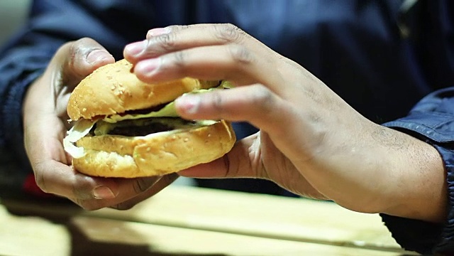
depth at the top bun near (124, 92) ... 0.519 m
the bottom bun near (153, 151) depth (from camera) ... 0.519 m
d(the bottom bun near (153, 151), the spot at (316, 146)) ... 0.099 m
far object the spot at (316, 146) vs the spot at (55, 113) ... the spot at (55, 113)
